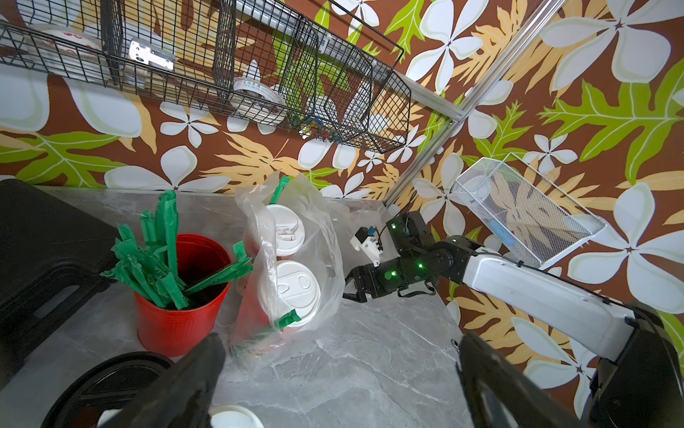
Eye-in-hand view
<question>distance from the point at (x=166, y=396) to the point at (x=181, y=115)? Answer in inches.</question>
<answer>19.7</answer>
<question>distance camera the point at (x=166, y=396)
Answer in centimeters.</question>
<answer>6.6</answer>
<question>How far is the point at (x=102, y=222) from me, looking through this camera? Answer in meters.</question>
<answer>0.366</answer>
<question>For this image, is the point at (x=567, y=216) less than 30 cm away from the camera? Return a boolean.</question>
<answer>false</answer>
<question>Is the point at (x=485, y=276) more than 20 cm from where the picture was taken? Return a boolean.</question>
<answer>true</answer>
